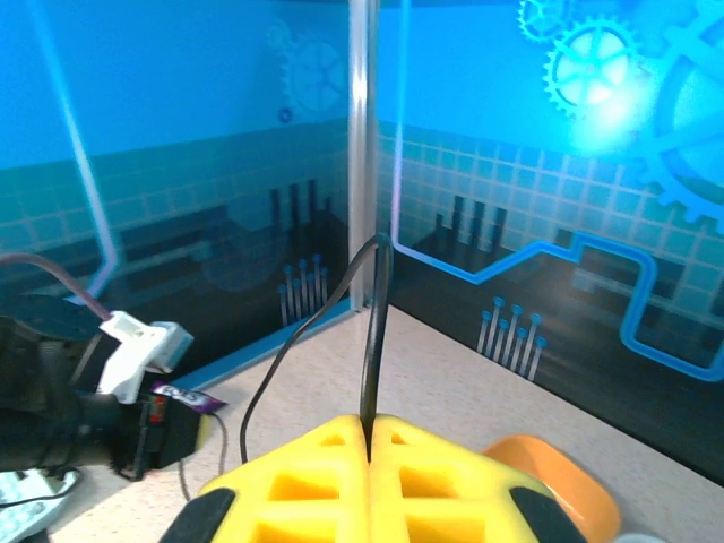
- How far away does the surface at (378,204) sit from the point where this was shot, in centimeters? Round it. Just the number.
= 95
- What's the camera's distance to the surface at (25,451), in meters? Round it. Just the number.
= 0.30
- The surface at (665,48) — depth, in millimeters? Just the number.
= 520
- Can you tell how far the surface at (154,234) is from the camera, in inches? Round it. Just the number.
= 27
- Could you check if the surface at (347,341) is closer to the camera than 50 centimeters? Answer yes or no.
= no
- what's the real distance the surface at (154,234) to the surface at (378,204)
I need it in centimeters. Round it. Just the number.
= 46
